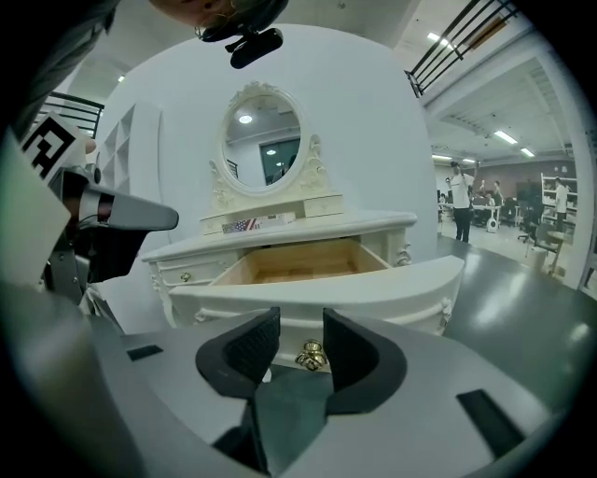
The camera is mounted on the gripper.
From where the picture was taken, the surface at (268,134) is about 67.6 cm away.
The estimated depth of the surface at (409,206) from the camera is 68.6 cm.
The surface at (239,271) and the surface at (387,177) differ in depth, and the closer of them is the surface at (239,271).
Going straight from the surface at (387,177) to the surface at (409,206) covers 21.8 cm.
